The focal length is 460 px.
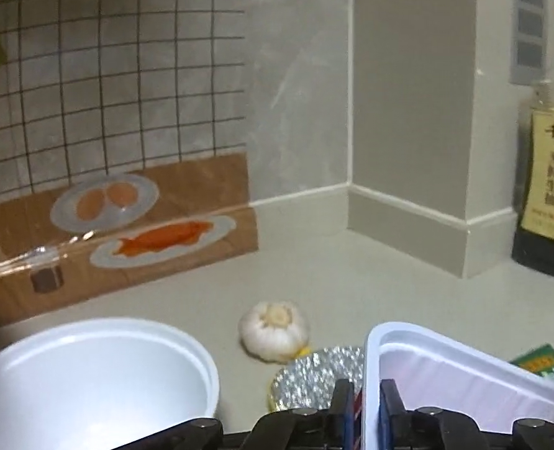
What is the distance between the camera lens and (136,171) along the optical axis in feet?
1.571

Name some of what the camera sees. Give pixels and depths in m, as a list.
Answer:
- white rectangular plastic tray [480,400]: 0.173 m
- round white paper bowl [78,400]: 0.256 m

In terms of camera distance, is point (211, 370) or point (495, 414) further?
point (211, 370)

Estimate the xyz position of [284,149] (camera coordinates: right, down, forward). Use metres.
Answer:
(0.008, -0.092, 0.565)

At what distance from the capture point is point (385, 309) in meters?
0.415

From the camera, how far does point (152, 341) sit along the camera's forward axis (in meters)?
0.253

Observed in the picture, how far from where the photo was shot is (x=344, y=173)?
61.9 cm

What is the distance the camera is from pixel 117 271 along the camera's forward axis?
477mm

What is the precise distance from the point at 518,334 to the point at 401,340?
0.245m

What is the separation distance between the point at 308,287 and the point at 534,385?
30.8 cm

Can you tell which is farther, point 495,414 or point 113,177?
point 113,177

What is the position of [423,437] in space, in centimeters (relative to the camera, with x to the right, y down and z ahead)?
(3.2, 4.8, 9.3)

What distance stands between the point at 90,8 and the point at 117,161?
16.4cm

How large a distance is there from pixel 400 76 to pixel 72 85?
357mm

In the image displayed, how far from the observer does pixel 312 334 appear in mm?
383

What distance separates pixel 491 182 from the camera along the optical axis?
1.527 feet

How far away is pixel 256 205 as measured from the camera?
0.557 metres

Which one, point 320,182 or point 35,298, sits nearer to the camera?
point 35,298
